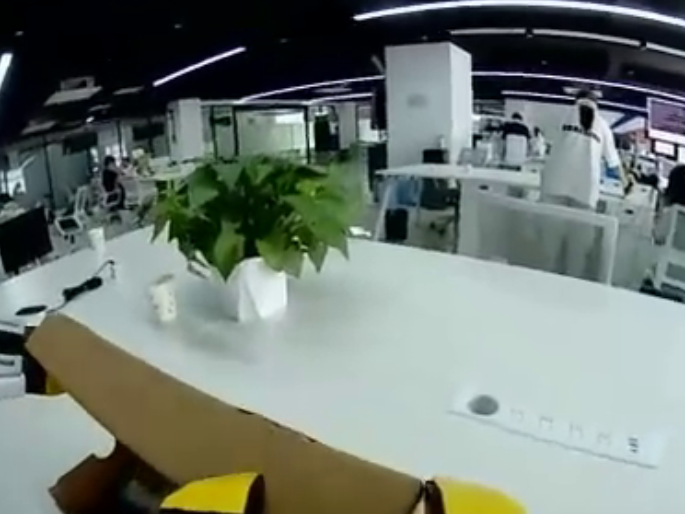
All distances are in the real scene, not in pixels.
Distance (pixel [595, 363], pixel [185, 96]): 721.8 cm
pixel [185, 347] observed depth: 62.3 cm
pixel [277, 288] distance from lens: 73.2 cm
pixel [159, 260] z-depth: 113.8 cm
pixel [185, 347]–pixel [155, 124] distance: 690.0 cm
